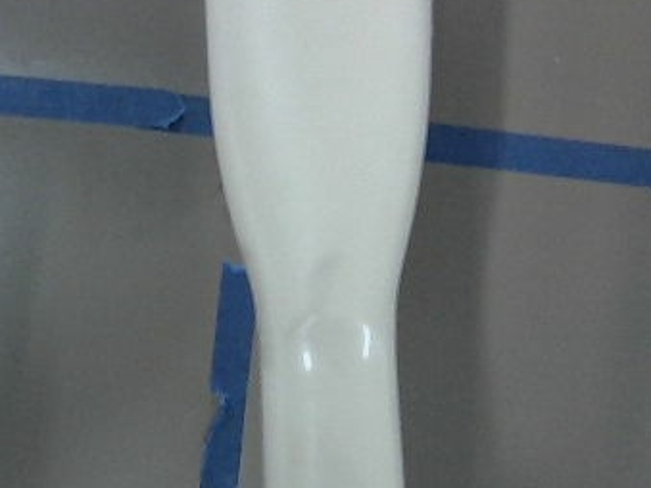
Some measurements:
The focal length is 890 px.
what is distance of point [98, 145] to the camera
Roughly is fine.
23 centimetres, roughly.
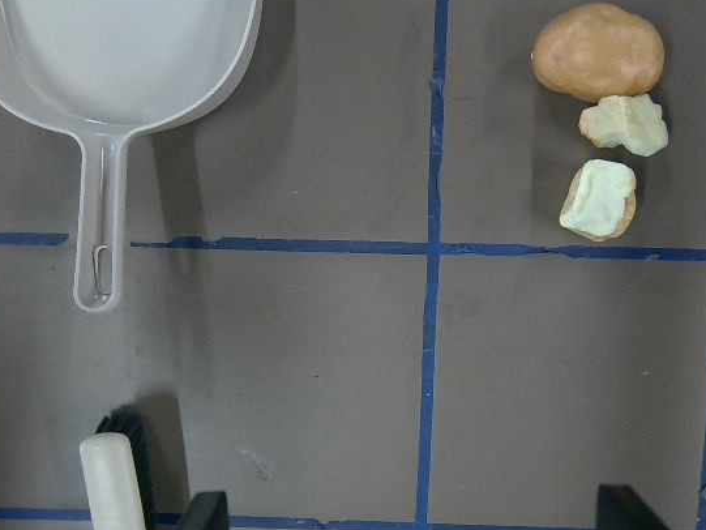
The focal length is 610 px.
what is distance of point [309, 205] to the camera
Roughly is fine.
50 centimetres, roughly.
